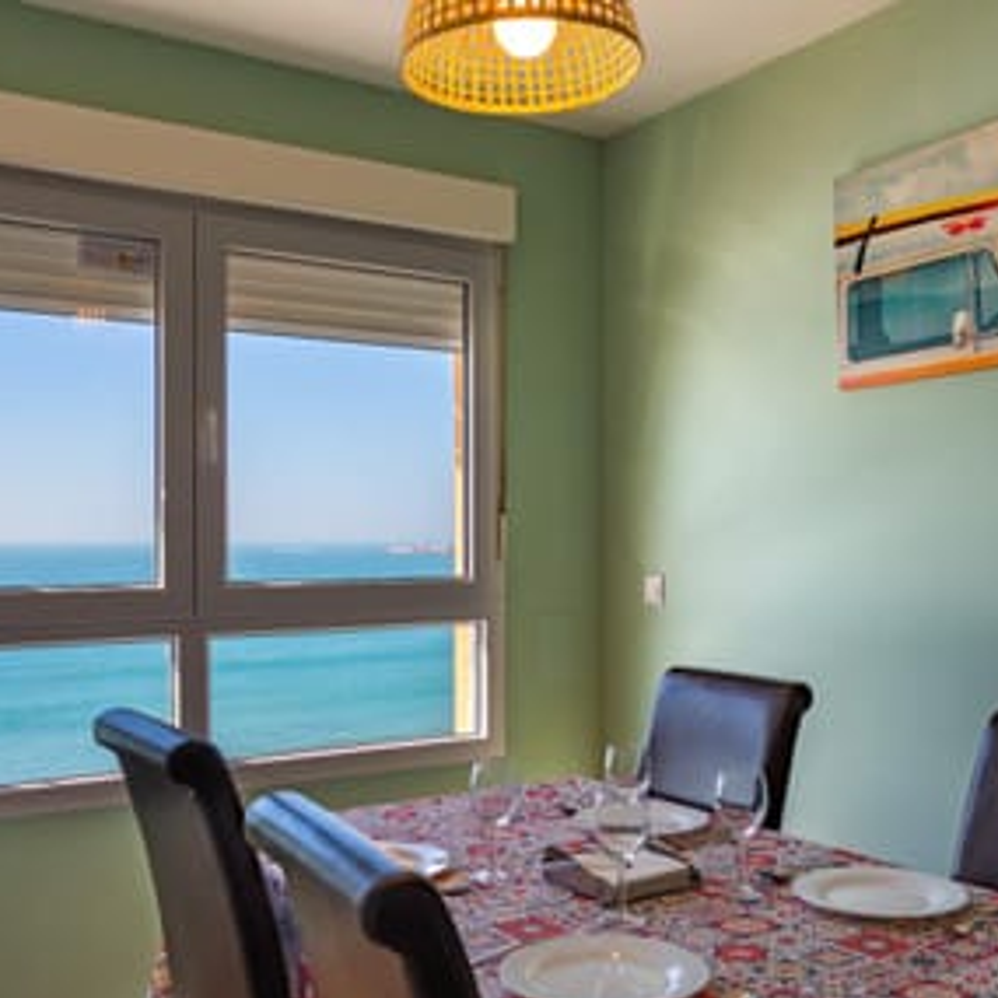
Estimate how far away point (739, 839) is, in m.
2.029
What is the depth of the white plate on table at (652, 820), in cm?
213.0
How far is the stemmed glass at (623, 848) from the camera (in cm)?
185.7
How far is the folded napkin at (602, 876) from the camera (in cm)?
175.1
